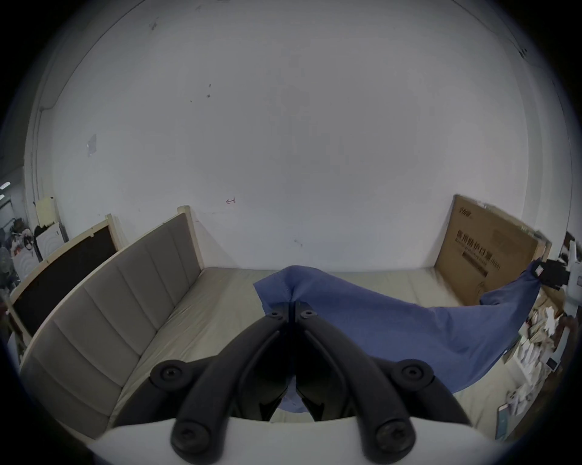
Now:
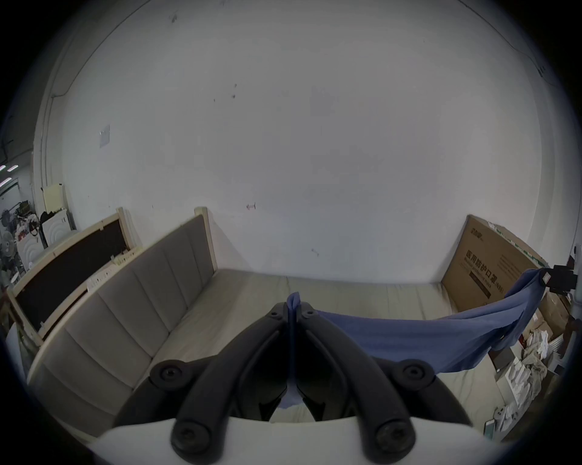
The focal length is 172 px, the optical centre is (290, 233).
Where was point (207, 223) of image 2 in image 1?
[190, 222]
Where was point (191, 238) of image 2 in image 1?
[175, 236]
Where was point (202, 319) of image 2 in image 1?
[188, 316]
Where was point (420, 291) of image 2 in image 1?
[412, 276]
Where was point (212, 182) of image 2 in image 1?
[193, 181]
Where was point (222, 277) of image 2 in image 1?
[209, 275]
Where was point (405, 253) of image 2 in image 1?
[392, 238]
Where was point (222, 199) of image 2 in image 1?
[204, 197]
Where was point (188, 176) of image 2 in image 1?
[171, 177]
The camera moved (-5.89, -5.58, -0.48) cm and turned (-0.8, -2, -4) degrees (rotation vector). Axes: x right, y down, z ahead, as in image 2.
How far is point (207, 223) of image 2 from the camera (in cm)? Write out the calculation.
Match in image 1: (190, 222)
Lens distortion: too large to triangulate
Depth by eye ≈ 85.8 cm
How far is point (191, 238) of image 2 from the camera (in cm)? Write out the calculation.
Match in image 1: (175, 236)
Lens distortion: too large to triangulate
Depth by eye ≈ 72.5 cm
